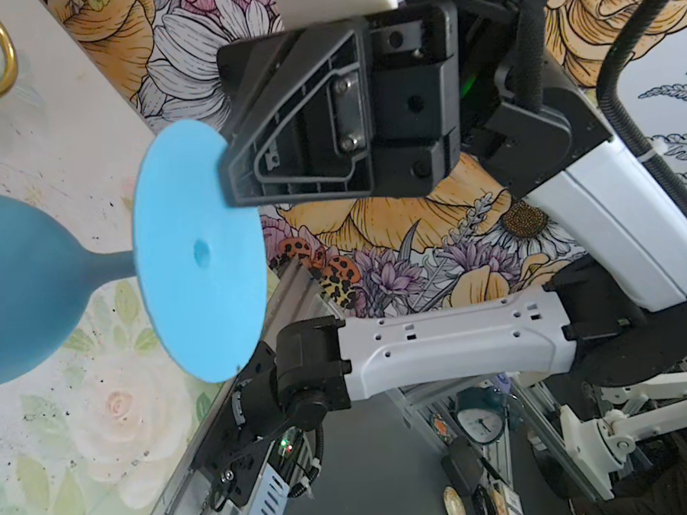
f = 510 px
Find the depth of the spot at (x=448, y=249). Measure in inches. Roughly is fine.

Estimated at 32 in.

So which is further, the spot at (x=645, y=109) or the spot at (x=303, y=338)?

My answer is the spot at (x=645, y=109).

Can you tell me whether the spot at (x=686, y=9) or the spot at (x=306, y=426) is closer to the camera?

The spot at (x=306, y=426) is closer.

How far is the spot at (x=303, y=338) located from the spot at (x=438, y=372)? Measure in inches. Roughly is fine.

I get 5 in.

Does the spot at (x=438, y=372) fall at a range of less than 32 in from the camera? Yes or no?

yes

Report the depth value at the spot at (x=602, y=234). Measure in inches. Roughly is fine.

15 in.

